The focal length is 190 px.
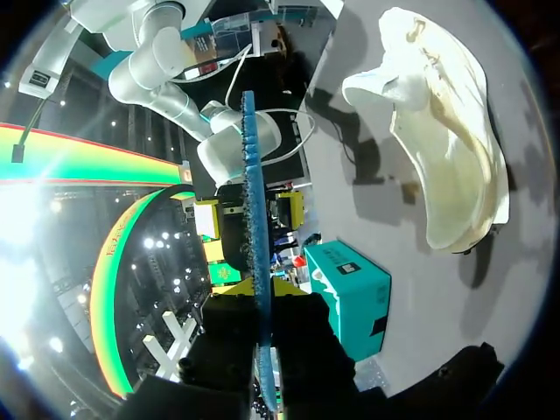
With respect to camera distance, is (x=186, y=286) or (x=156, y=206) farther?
(x=186, y=286)

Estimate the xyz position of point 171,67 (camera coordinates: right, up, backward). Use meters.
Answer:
(-0.211, 0.292, -0.253)

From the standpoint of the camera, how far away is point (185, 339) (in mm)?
4202

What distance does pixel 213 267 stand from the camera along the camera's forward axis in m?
6.630

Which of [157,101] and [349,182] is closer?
[157,101]

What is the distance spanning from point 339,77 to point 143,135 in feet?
20.406

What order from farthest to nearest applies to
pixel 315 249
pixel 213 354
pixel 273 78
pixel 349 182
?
1. pixel 273 78
2. pixel 315 249
3. pixel 349 182
4. pixel 213 354

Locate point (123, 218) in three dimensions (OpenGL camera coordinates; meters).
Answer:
(-3.723, -0.220, -3.479)

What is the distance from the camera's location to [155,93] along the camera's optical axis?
30.6 centimetres

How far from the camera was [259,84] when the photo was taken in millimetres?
2119

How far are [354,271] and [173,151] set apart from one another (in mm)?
7056

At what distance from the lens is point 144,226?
4.111 m

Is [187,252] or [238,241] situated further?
[187,252]

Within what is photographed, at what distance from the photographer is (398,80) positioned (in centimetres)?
8.1

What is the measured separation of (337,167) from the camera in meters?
0.567

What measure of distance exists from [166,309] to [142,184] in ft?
12.353

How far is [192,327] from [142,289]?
7.051ft

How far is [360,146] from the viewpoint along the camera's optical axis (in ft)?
1.274

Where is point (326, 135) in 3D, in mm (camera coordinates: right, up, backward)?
(180, 253, -578)

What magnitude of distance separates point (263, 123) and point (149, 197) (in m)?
5.241

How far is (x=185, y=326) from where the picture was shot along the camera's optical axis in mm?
4627

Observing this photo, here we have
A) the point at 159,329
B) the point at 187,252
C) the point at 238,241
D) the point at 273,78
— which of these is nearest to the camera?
the point at 238,241

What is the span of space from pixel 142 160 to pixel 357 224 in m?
5.295
